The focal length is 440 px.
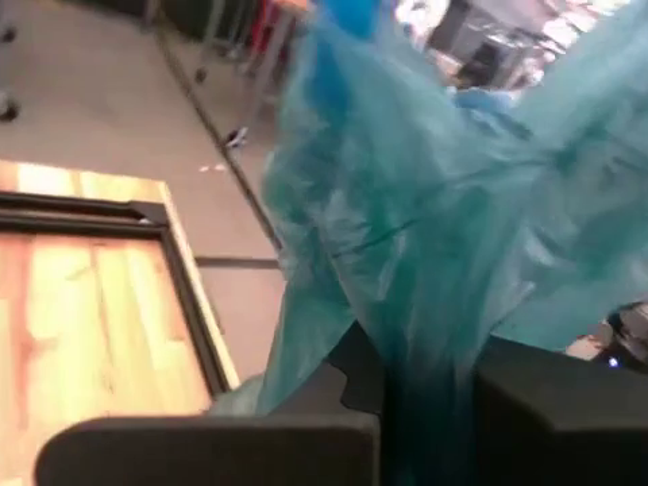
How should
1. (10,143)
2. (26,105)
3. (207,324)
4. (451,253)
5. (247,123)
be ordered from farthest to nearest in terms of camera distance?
(247,123)
(26,105)
(10,143)
(207,324)
(451,253)

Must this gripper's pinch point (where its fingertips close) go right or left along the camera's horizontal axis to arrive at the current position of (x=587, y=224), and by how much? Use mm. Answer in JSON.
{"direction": "right", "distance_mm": 41}

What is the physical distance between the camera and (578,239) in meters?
0.090

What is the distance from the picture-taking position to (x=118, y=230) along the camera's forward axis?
68.2cm

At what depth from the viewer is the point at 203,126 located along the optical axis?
309.2 centimetres

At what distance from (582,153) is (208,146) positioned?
9.764ft

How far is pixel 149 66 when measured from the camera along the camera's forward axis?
3548mm

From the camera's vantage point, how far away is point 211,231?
2.158m

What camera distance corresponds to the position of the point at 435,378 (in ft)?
0.226

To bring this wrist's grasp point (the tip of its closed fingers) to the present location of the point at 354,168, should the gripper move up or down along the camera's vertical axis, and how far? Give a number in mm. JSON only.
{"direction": "up", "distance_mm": 34}

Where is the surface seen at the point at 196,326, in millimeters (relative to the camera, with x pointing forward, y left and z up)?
(594, 172, -112)

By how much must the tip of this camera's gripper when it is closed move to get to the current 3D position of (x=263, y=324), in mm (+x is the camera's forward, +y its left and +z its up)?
(1707, 262, -319)

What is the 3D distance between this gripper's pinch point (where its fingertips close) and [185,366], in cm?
49.7

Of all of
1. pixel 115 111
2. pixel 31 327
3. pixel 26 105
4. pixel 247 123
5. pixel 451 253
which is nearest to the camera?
pixel 451 253

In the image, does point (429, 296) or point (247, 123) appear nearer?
point (429, 296)

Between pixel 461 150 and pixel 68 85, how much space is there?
10.503 feet

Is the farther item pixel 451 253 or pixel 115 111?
pixel 115 111

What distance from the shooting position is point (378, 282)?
85 mm

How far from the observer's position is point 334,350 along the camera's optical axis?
0.262ft

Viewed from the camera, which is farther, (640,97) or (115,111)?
(115,111)

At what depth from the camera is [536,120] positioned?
0.270 feet

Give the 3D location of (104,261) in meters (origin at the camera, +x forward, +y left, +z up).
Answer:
(0.634, 0.314, -0.026)

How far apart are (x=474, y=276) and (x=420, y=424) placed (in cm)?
2.7

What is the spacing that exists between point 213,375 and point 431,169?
519 mm

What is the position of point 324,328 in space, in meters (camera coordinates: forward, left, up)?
(0.097, 0.000, -0.019)

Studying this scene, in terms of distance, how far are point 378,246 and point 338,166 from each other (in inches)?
0.72

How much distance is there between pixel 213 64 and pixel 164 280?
3900 millimetres
